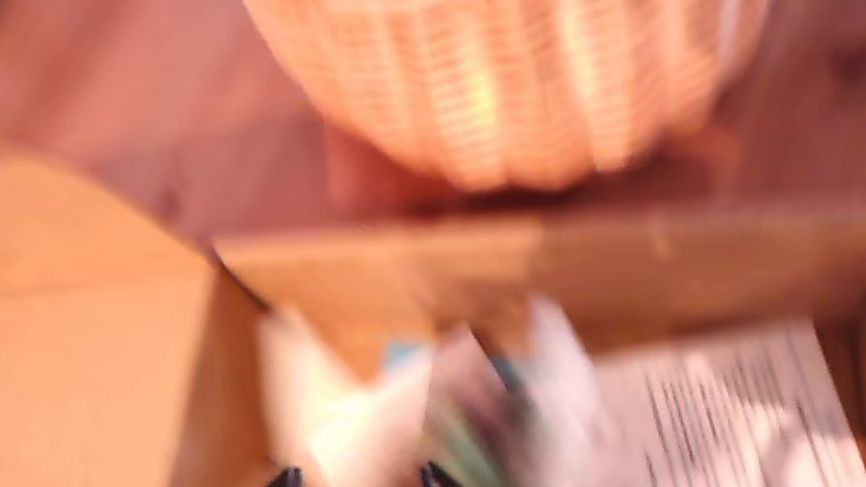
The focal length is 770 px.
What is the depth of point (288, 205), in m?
0.352
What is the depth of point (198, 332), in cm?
25.9
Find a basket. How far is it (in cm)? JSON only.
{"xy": [519, 50], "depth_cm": 23.0}
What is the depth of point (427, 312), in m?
0.285
